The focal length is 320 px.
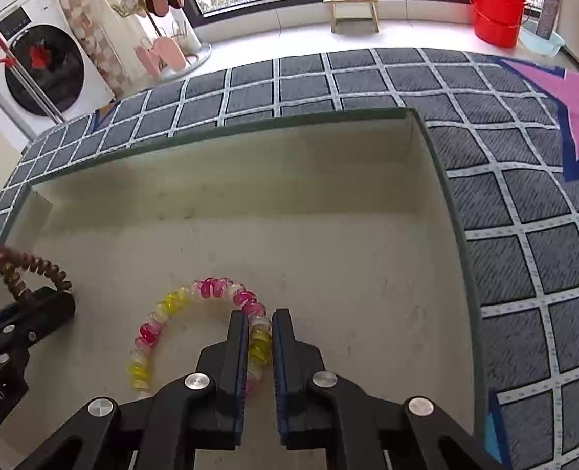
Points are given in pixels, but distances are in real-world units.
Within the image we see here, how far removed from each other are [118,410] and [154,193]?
0.150 metres

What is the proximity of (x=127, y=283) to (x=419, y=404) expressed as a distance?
0.154m

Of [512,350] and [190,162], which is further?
[190,162]

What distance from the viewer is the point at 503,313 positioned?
115 mm

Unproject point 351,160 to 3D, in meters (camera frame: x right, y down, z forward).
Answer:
(0.033, -0.039, 0.158)

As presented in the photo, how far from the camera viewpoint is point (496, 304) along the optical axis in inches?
4.64

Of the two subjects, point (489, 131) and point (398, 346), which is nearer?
point (398, 346)

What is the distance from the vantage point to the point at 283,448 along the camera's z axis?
10.3 cm

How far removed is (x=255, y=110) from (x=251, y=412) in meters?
0.196

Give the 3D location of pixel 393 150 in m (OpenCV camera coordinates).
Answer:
(0.054, -0.043, 0.151)

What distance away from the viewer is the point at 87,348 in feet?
0.458

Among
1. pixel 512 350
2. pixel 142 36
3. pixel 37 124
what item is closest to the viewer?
pixel 512 350

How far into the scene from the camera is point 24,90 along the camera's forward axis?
89.3cm

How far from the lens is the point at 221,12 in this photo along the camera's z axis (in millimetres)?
1480

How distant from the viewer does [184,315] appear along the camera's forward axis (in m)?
0.139

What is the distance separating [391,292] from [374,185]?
0.188ft

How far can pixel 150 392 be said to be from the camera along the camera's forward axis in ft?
0.390

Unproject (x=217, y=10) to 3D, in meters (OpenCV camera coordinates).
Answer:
(-0.389, -1.351, 1.495)

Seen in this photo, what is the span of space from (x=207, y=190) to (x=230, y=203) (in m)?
0.018

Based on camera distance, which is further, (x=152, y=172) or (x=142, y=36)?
(x=142, y=36)

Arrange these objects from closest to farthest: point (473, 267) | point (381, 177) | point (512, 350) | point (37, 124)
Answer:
point (512, 350) < point (473, 267) < point (381, 177) < point (37, 124)

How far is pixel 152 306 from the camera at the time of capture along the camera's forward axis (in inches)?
5.76

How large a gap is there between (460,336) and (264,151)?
0.128 meters
